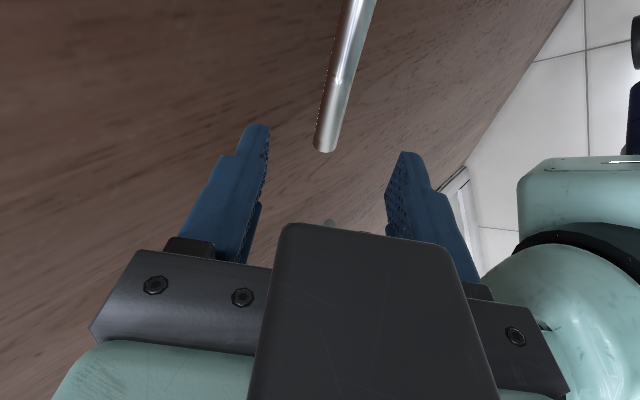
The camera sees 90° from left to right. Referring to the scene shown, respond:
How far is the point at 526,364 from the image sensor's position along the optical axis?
6.7 cm

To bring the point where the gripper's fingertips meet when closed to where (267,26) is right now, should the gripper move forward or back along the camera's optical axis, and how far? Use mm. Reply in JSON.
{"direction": "forward", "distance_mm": 35}

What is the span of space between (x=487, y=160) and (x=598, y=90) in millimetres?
372

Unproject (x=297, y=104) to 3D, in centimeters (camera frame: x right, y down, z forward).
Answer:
(-1.8, -7.7, 26.0)

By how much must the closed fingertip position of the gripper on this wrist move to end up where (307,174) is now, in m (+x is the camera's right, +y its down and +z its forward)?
(-0.019, -0.009, 0.191)

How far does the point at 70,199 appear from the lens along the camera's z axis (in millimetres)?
170

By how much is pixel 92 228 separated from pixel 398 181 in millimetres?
178

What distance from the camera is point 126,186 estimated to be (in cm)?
19.0

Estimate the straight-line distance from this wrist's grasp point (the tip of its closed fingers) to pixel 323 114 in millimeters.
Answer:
48

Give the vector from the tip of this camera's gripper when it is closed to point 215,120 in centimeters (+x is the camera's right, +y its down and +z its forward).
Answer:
(-7.3, -3.3, 5.1)

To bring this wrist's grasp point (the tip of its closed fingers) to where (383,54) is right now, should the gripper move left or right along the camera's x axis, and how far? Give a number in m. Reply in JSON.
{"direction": "right", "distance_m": 0.056}

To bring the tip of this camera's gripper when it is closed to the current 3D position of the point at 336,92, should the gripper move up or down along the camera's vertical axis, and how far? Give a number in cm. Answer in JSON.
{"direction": "up", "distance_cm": 4.1}

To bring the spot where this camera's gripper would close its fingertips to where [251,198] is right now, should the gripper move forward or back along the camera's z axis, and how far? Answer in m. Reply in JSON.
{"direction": "back", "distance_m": 0.049}

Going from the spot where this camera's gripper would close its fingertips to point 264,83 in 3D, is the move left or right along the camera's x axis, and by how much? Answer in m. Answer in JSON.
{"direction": "left", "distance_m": 0.043}

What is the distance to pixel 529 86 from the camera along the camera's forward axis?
0.991 meters

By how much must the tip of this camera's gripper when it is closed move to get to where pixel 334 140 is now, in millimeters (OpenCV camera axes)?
(4, -21, 53)

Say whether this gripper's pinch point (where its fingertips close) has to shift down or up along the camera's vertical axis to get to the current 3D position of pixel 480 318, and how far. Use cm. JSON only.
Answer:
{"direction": "down", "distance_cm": 4.5}

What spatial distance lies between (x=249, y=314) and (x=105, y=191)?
6.33 inches

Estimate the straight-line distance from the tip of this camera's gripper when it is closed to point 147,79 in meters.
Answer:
0.100

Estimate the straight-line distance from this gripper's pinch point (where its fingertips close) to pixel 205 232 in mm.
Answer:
81
